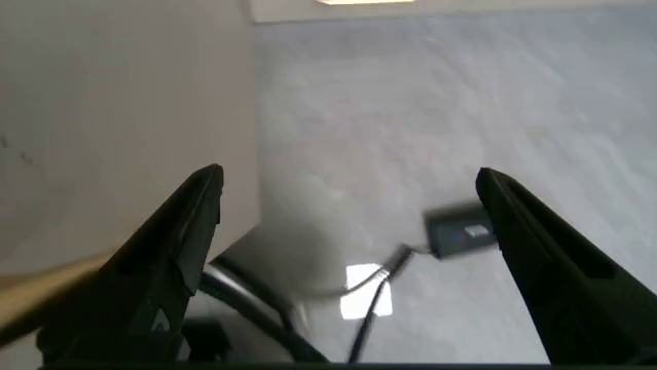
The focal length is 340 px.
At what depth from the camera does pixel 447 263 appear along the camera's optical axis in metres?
0.792

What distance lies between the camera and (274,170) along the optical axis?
2.500 ft

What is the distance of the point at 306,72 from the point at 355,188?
11.30 inches

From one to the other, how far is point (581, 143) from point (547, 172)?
0.115 m

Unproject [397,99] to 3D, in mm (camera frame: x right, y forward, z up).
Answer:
(160, 783, 201)

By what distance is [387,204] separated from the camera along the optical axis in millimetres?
782

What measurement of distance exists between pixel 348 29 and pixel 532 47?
45.2cm

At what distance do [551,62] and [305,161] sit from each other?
64.8cm

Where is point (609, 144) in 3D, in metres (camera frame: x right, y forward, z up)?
(0.699, 0.834, 0.101)

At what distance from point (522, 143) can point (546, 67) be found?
197 millimetres

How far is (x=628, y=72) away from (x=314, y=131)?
0.797m

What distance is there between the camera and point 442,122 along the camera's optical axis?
2.600 ft

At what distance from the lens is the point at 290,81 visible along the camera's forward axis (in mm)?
763

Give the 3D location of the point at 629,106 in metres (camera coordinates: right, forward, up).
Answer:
(0.750, 0.835, 0.196)

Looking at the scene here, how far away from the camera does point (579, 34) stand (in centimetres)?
82.3

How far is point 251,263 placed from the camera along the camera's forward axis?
30.09 inches

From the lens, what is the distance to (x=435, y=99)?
0.790 metres

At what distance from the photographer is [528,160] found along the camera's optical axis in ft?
2.668
